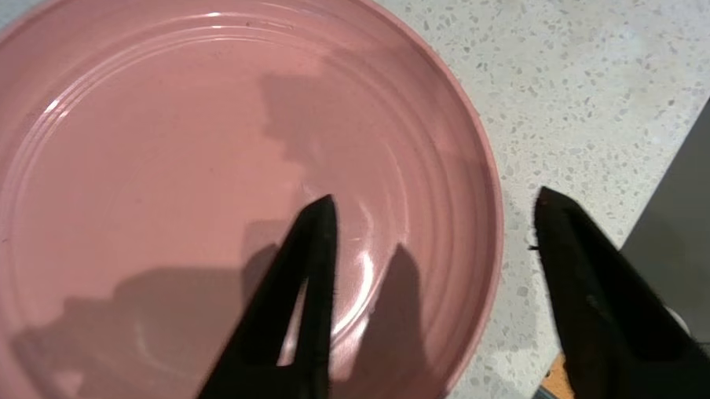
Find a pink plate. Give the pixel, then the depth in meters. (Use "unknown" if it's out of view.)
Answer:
(193, 216), 0.202 m
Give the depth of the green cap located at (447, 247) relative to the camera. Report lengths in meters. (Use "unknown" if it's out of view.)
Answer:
unknown
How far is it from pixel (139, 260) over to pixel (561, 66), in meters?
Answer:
Around 0.200 m.
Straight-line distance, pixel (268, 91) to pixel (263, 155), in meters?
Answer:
Around 0.027 m.
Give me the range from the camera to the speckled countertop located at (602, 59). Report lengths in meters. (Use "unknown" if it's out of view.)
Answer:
Around 0.235 m.
